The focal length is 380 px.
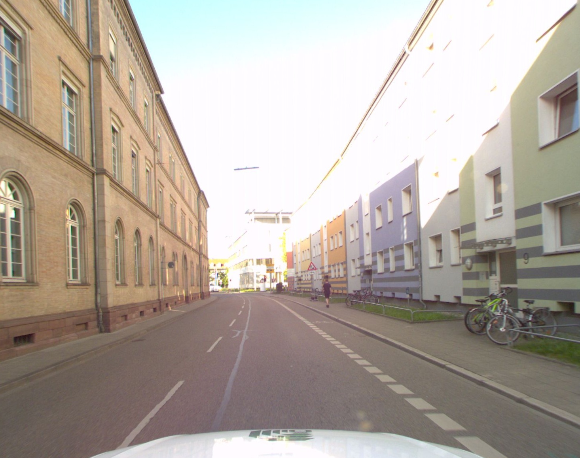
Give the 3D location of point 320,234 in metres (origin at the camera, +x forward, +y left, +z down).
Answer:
(43.97, -3.35, 0.81)

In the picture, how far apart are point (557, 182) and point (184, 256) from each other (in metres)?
32.2

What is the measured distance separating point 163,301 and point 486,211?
1798cm

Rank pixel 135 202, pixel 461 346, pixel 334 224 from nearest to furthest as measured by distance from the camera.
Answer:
pixel 461 346 < pixel 135 202 < pixel 334 224

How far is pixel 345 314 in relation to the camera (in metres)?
17.9

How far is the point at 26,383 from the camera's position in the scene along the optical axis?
6.71 meters

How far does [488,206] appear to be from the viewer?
42.9ft

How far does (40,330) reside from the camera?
9884 mm

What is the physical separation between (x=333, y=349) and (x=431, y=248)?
968cm

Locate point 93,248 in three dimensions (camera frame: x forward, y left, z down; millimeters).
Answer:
(13802, 7196, 749)

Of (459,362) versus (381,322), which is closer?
(459,362)

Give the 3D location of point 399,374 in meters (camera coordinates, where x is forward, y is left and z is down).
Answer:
(6.48, -1.90, 2.52)

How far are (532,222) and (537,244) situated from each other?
63 centimetres

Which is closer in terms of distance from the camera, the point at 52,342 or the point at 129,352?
the point at 129,352

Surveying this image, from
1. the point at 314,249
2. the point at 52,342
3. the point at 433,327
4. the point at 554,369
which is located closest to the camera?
the point at 554,369

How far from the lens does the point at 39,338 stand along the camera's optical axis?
9.80 meters

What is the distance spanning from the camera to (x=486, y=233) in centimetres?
1295

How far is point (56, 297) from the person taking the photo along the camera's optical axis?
36.1ft

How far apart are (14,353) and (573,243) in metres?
13.9

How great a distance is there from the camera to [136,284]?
58.5 ft

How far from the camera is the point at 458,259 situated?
49.4 ft

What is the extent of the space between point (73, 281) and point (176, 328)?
455 cm

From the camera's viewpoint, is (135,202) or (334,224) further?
(334,224)
